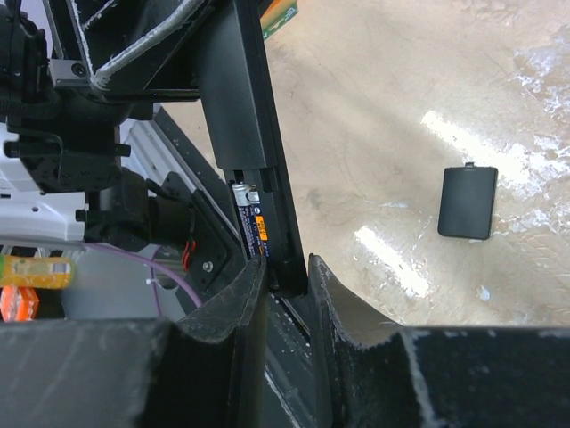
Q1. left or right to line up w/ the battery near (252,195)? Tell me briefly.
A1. Looks like left.

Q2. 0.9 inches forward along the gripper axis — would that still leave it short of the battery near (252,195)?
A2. no

